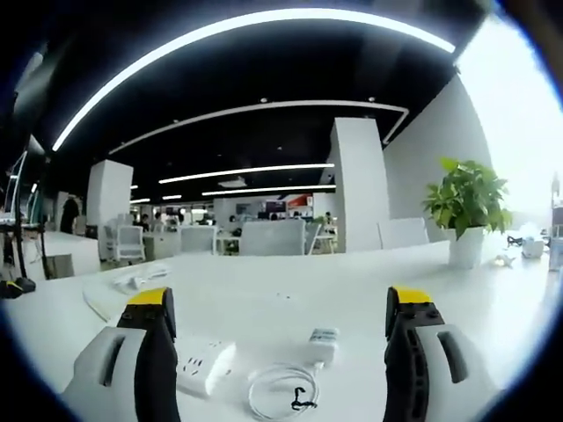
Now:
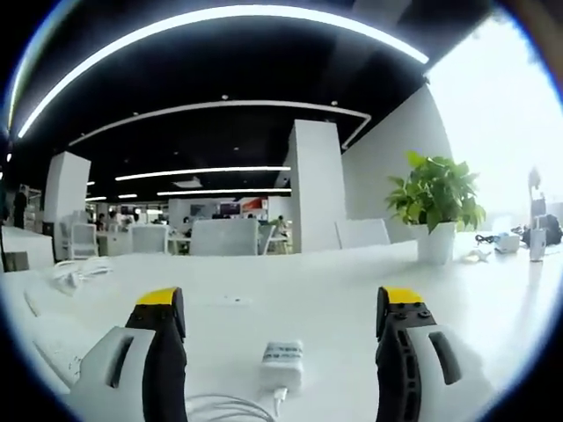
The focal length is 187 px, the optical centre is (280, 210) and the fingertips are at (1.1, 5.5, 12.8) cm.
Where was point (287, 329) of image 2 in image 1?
[328, 321]
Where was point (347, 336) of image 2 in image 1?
[374, 328]
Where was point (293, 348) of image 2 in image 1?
[331, 332]
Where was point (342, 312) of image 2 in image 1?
[374, 309]
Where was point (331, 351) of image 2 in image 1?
[360, 338]
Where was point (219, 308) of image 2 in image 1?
[269, 303]
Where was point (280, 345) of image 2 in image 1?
[322, 330]
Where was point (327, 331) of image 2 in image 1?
[360, 323]
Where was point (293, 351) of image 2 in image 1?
[331, 335]
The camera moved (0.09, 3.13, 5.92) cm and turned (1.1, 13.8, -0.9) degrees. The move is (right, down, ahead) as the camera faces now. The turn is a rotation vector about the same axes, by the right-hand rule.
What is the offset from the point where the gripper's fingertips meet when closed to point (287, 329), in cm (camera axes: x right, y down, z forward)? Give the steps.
In image 1: (328, 321)
Lens distortion: too large to triangulate
Estimated depth ~ 22.9 cm
Right of the camera ~ 0.9 cm
Down from the camera ~ 17.1 cm
From the fingertips = (right, down, depth) - fingertips = (0.9, 17.1, 22.9) - (1.1, 5.5, 12.8) = (-0.2, 11.6, 10.1) cm
Would closing now pinch that exact spot? no
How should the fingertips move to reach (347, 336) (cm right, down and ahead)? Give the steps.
In image 1: (374, 328)
Lens distortion: too large to triangulate
Estimated depth ~ 19.3 cm
Right of the camera ~ 8.7 cm
Down from the camera ~ 16.6 cm
From the fingertips = (right, down, depth) - fingertips = (8.7, 16.6, 19.3) - (1.1, 5.5, 12.8) = (7.6, 11.1, 6.5) cm
Would closing now pinch that exact spot? no
